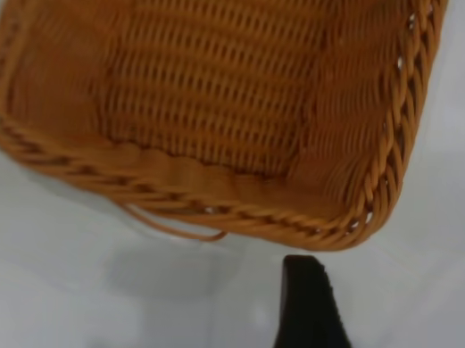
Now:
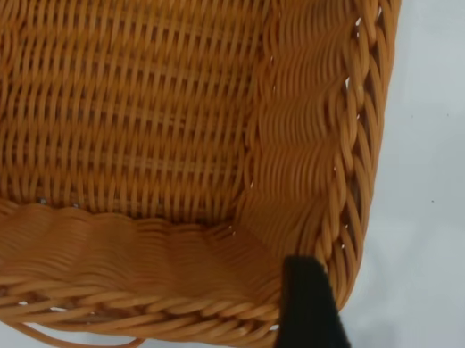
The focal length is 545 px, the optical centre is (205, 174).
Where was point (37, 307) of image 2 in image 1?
[145, 196]
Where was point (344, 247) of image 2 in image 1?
[387, 182]
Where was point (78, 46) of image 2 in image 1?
[177, 23]
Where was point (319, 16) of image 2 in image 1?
[380, 13]
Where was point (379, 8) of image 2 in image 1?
[431, 7]
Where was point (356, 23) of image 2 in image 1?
[410, 18]
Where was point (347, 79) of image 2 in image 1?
[400, 59]
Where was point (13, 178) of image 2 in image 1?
[112, 122]
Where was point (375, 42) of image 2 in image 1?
[425, 31]
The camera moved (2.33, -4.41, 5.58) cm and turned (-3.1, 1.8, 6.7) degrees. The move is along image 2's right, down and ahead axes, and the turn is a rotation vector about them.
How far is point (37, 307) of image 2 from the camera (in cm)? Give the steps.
Same point in image 1: (145, 196)
Lens distortion: small
Without the rotation = (145, 196) rotated by (3.1, -1.8, -6.7) degrees = (129, 174)
Shift in y = 174 - 307 = -133 px
Pixels from centre = 174 - 174 = 0 px
Depth = (focal length * move down - pixels from centre * move ahead) / shift = (545 * (-4.41) - 0 * 5.58) / (-133) = (-2403.45 - 0) / (-133) = -2403.45 / (-133) = 18.1 cm
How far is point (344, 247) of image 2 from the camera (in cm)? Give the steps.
Same point in image 1: (387, 182)
Lens distortion: small
Without the rotation = (387, 182) rotated by (3.1, -1.8, -6.7) degrees = (366, 133)
Shift in y = 133 - 247 = -114 px
Pixels from centre = 133 - 174 = -41 px
Depth = (focal length * move down - pixels from centre * move ahead) / shift = (545 * (-4.41) - (-41) * 5.58) / (-114) = (-2403.45 - (-228.78)) / (-114) = -2174.67 / (-114) = 19.1 cm
